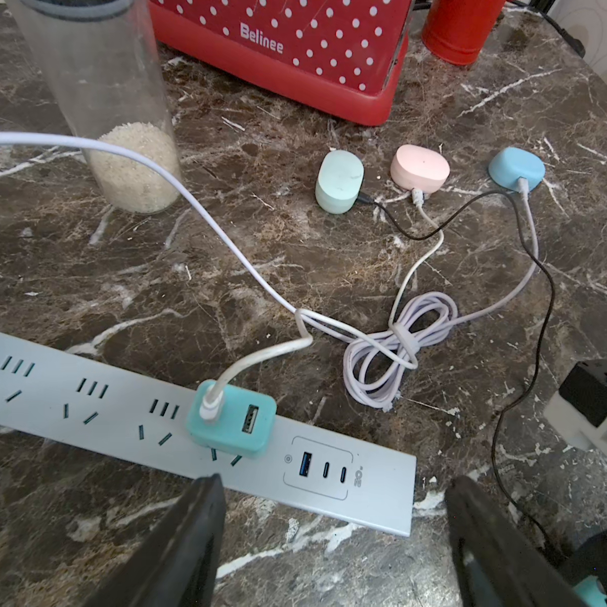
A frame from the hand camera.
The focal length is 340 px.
If you ran np.flipud on the photo, which side would the blue case @ (516, 165) appear on, right or left? Right.
Scanning the image column by column from left to right, which do you reach first, the plugged adapter or the white power strip? The plugged adapter.
